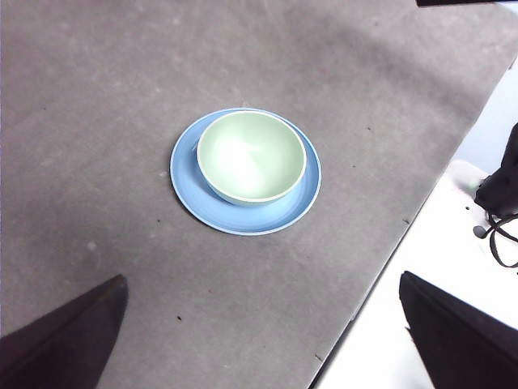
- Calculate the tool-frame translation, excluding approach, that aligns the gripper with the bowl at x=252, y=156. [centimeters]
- 1.9 centimeters left, 5.8 centimeters down
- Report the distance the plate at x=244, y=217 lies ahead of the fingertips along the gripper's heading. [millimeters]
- 325 millimeters
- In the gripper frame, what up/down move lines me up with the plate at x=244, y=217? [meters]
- 0.121 meters down
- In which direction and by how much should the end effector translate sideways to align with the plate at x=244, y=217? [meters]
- 0.028 meters left
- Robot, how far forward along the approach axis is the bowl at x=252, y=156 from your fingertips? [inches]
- 15.5 inches
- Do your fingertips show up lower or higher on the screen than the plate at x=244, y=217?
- lower
